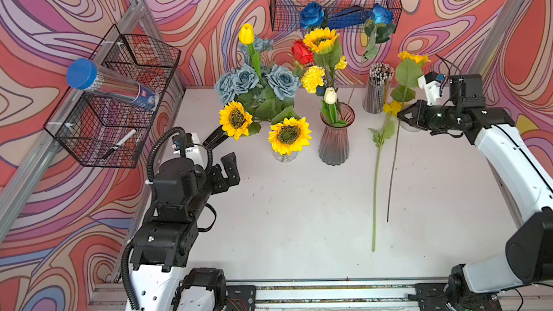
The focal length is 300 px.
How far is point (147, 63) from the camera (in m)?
1.017
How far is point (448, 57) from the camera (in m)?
1.167
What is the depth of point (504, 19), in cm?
101.1
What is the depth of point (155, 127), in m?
1.076
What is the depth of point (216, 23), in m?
1.047
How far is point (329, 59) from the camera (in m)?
0.766
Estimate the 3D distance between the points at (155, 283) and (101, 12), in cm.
72.2
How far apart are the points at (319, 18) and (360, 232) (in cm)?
60.3
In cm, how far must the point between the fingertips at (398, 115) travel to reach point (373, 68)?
25.5
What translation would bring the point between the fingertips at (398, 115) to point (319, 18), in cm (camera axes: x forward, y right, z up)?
-6.8, -21.8, 24.4
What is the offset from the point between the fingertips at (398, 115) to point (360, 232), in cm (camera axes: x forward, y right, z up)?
3.6, -9.8, -33.7
